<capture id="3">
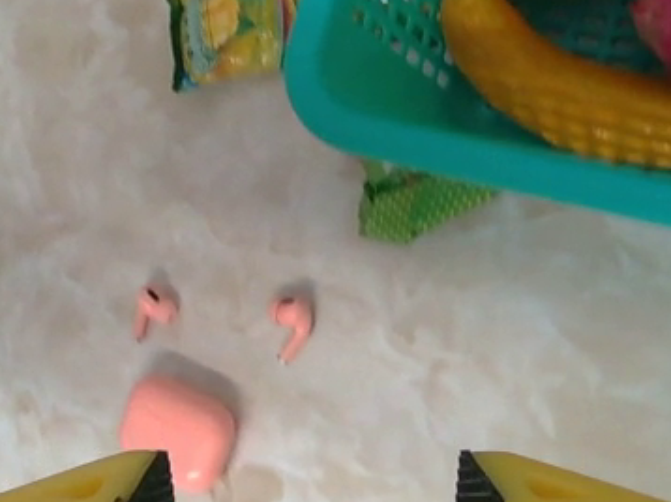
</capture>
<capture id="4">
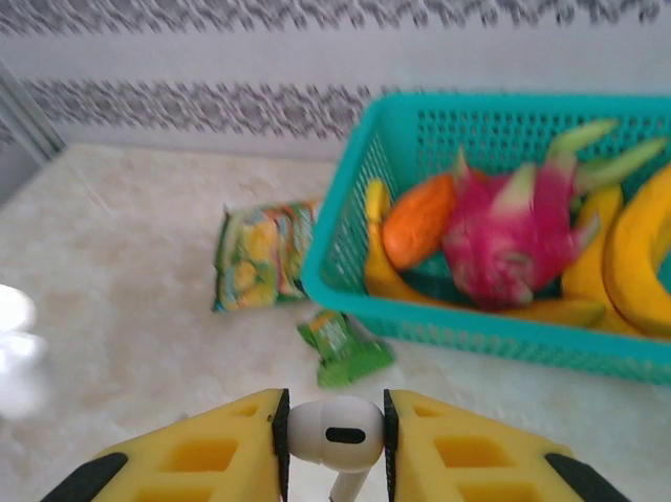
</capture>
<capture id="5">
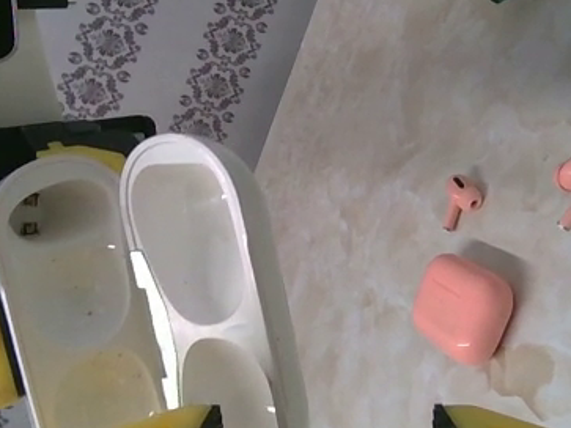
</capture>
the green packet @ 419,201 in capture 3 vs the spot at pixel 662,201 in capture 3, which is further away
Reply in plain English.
Ranking the green packet @ 419,201 in capture 3 and the spot at pixel 662,201 in capture 3 by depth, the farther comes out as the green packet @ 419,201 in capture 3.
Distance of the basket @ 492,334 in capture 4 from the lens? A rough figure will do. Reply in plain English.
Relative to the camera, the basket @ 492,334 in capture 4 sits at a depth of 0.25 m.
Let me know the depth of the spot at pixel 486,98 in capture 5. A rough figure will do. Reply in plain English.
The camera is separated from the spot at pixel 486,98 in capture 5 by 0.35 m.
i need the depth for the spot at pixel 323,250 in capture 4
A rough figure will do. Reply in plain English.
The spot at pixel 323,250 in capture 4 appears at a camera distance of 0.31 m.
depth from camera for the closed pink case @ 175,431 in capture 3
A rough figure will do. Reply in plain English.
The scene depth at the closed pink case @ 175,431 in capture 3 is 0.35 m.
